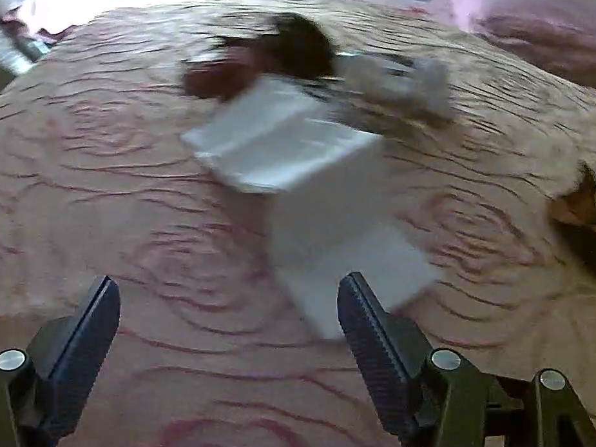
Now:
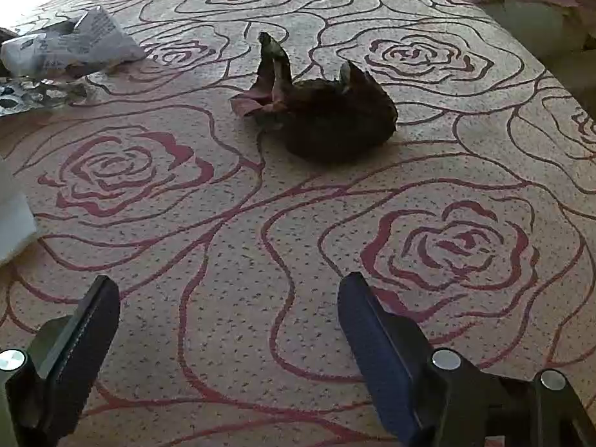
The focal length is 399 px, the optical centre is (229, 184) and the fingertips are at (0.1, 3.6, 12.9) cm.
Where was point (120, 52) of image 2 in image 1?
[449, 112]
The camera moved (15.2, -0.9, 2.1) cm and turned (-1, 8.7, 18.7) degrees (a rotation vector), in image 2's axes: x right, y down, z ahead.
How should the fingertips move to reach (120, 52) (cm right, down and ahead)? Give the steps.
Same point in image 1: (449, 112)
Lens distortion: too large to triangulate
Depth ≈ 22.9 cm
Right of the camera ≈ -6.7 cm
Down from the camera ≈ -8.1 cm
Offset = (right, down, depth) − fingertips = (-6.7, -8.1, 22.9) − (0.1, 3.6, 12.9) = (-6.8, -11.7, 10.0) cm
Between the fingers? no
